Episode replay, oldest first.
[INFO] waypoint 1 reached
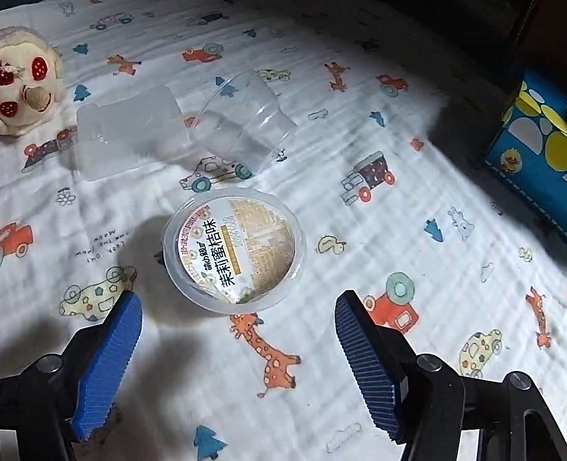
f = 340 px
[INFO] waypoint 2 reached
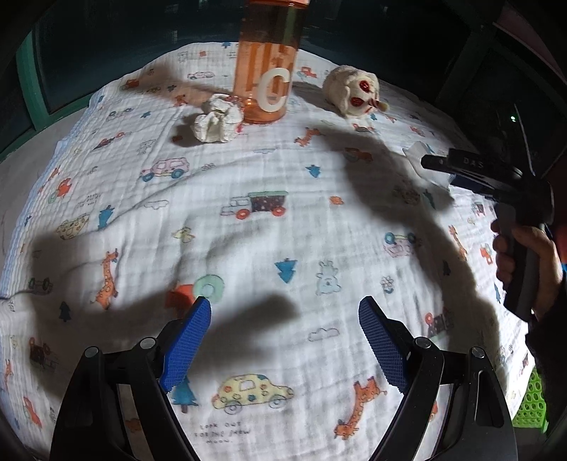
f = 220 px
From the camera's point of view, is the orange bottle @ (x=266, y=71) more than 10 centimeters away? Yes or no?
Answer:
Yes.
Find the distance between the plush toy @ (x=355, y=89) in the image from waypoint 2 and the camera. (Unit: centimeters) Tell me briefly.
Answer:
Approximately 24.8 centimeters.
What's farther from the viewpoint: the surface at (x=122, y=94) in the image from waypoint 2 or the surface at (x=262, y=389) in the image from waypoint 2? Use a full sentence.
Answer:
It would be the surface at (x=122, y=94) in the image from waypoint 2.
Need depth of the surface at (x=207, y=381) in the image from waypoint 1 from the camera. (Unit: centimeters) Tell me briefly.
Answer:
Depth: 15.7 centimeters.
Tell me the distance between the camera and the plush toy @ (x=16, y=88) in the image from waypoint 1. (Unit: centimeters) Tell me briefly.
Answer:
Roughly 17.2 centimeters.
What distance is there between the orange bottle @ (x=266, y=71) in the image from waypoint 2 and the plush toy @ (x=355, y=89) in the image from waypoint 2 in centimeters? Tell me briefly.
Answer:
My estimate is 14.4 centimeters.
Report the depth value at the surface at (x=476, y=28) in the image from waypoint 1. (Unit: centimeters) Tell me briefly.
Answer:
Approximately 42.4 centimeters.
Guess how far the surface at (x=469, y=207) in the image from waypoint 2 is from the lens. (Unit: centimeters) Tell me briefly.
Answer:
Its depth is about 25.7 centimeters.
